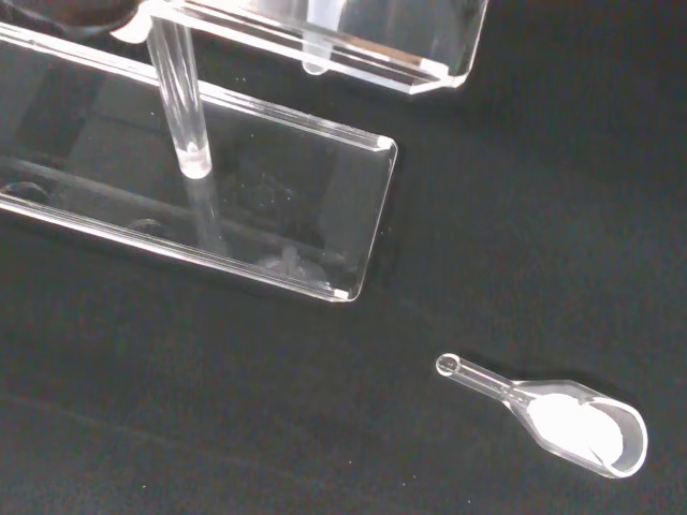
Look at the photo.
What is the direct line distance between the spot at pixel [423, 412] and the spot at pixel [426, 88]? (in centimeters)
19.4 centimeters.
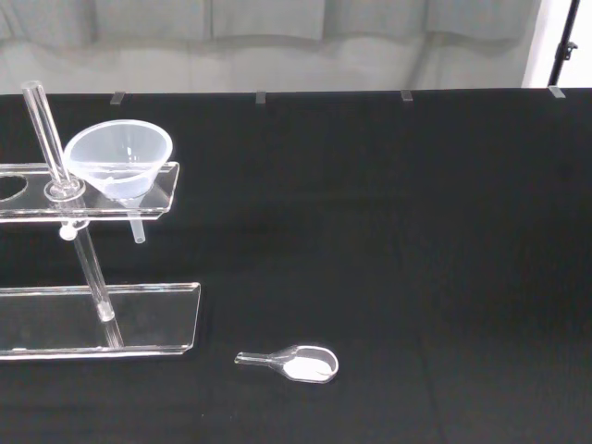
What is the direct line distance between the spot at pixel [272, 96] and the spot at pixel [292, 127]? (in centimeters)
11.7 centimeters.
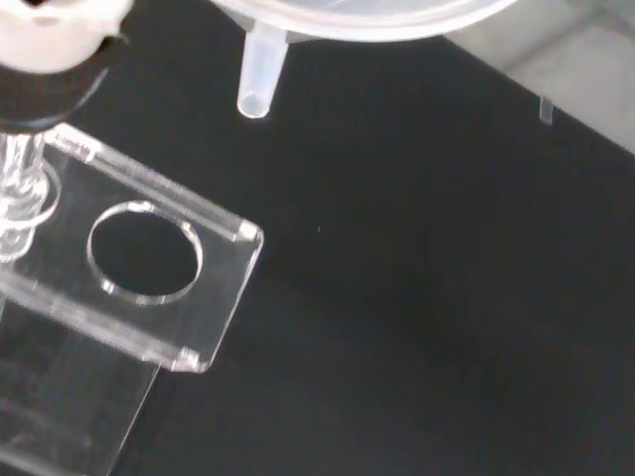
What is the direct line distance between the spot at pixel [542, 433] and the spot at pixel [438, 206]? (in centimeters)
22.4 centimeters.
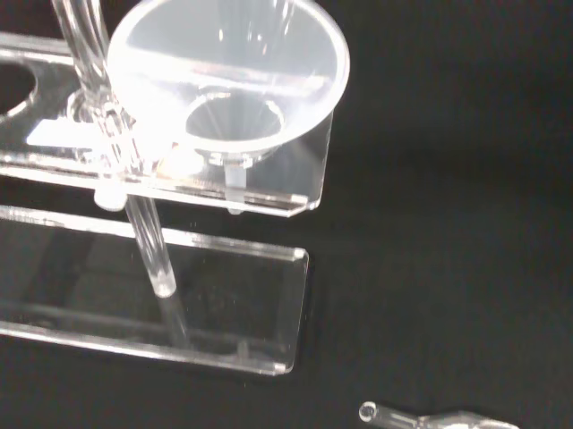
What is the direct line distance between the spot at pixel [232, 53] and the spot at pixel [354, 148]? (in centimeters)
26.2 centimeters.
